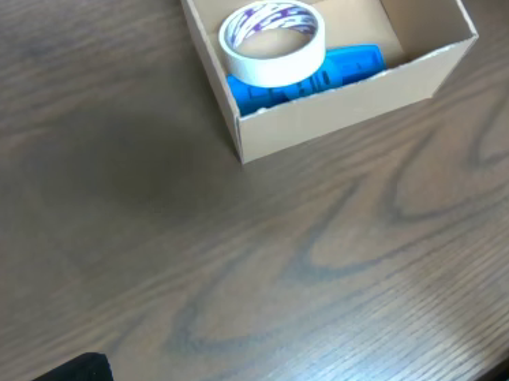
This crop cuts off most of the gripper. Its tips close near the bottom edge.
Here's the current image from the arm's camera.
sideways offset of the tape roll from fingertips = left by 39 mm
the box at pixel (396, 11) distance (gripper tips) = 405 mm
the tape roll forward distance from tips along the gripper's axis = 372 mm
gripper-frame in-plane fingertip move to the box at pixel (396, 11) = right by 77 mm / up by 68 mm
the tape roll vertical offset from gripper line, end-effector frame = up by 65 mm
